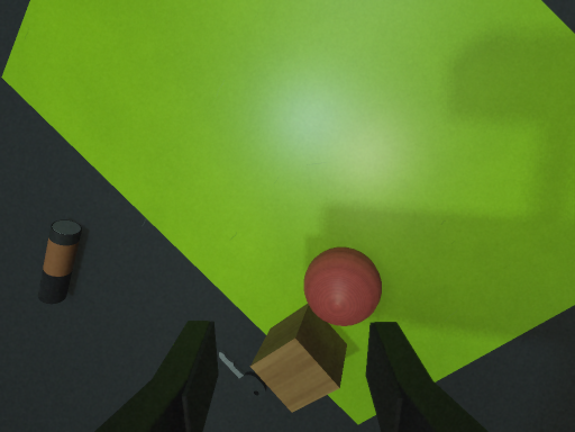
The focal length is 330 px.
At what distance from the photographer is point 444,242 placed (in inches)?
6.77

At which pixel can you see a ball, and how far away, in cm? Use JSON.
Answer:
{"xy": [343, 286], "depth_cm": 15.3}

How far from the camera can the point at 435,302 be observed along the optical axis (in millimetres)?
183

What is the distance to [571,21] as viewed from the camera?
0.135 meters

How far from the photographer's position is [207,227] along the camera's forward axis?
0.209 metres

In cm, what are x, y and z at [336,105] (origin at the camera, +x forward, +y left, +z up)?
(16.7, -2.4, 5.5)

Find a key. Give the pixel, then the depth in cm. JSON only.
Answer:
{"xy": [245, 379], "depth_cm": 23.5}

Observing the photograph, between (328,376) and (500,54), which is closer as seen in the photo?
(500,54)

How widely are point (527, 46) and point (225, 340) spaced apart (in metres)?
0.233

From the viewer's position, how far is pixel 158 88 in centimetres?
19.0

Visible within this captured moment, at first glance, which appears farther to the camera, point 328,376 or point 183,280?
point 183,280

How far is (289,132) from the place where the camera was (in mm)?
177

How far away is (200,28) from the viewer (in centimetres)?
17.4

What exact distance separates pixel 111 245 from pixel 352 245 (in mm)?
169

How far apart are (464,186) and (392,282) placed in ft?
0.208

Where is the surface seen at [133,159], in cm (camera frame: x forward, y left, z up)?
(20.9, 9.7, 3.6)

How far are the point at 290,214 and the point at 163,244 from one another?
0.093 metres

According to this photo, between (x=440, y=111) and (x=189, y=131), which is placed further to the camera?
(x=189, y=131)

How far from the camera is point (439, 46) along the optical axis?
0.148 meters

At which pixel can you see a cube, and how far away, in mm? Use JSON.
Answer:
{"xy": [301, 359], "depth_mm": 175}
